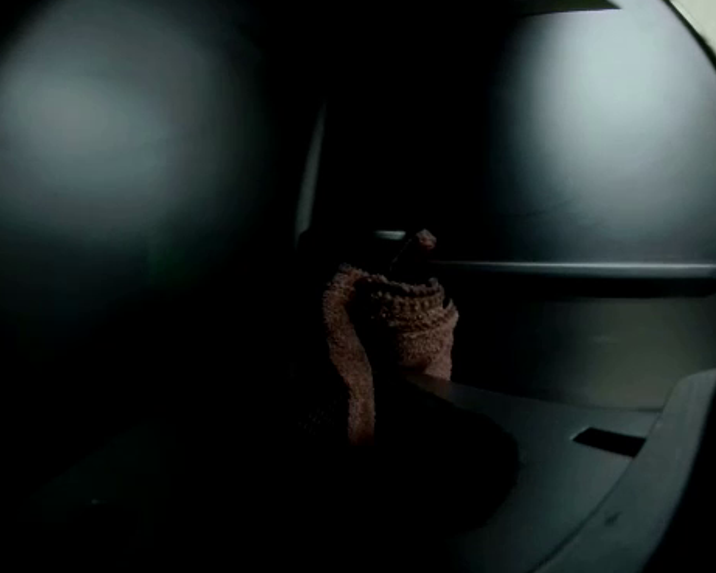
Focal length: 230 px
Operator: Find the distance between pixel x=182, y=81 and the camera. (Unit: millimetres) Reply in plain English.
Robot: Pixel x=182, y=81 has a depth from the camera of 90 mm.
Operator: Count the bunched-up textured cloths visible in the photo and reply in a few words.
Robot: just one
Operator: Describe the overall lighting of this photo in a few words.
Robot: very dark and dim
Operator: Looking at this photo, is pixel x=241, y=201 or the spot seen at x=583, y=267 farther from where the picture was taken? Reply in plain English.
Robot: Of pixel x=241, y=201 and the spot seen at x=583, y=267, the one with the larger depth is pixel x=241, y=201.
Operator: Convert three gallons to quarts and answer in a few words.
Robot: 12 quarts
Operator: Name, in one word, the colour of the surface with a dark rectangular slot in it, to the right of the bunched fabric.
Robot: grey
